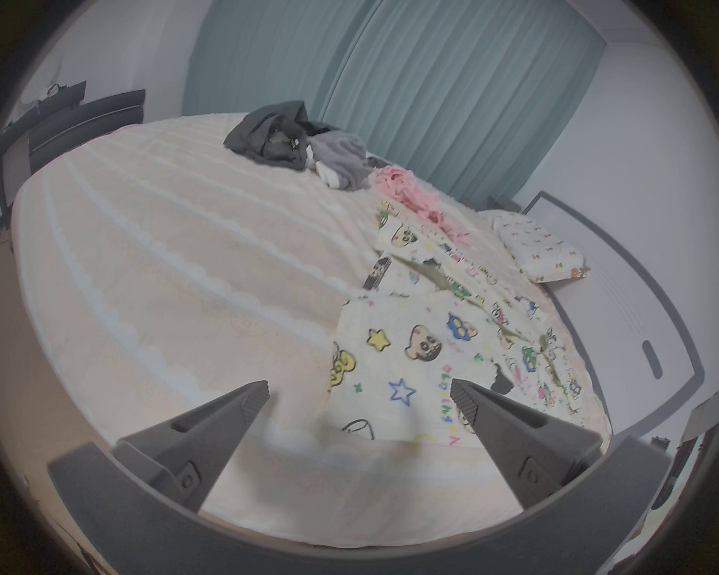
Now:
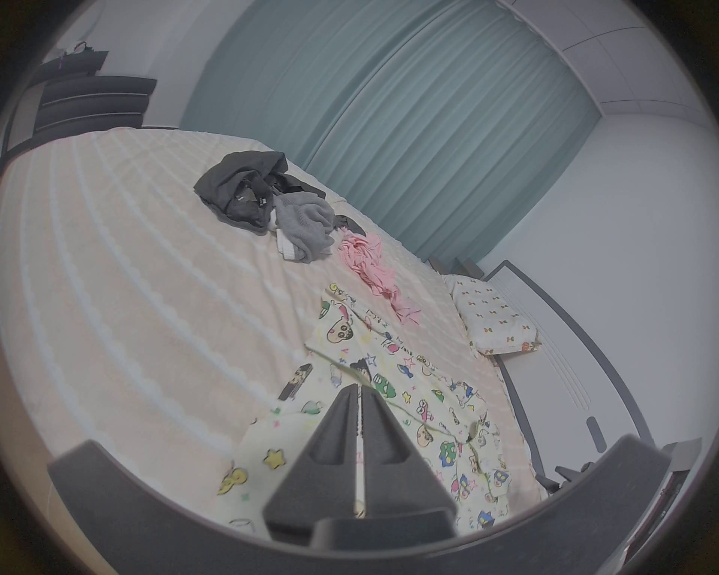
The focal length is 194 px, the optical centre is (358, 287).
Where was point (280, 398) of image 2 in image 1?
[364, 287]
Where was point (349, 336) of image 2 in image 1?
[414, 239]
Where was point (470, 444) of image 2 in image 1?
[543, 354]
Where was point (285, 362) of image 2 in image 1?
[358, 262]
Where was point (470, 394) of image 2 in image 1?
[534, 308]
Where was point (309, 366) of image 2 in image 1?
[387, 260]
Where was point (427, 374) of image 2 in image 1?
[492, 284]
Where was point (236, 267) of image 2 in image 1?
[287, 191]
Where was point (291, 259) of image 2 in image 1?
[336, 187]
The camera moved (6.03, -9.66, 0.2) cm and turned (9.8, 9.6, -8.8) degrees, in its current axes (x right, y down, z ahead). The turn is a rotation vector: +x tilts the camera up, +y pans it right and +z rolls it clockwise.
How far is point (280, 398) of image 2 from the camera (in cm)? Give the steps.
Same point in image 1: (364, 287)
Lens distortion: too large to triangulate
Estimated depth ~ 20.6 cm
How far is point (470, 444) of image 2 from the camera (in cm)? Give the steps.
Same point in image 1: (543, 354)
Lens distortion: too large to triangulate
Estimated depth ~ 31.8 cm
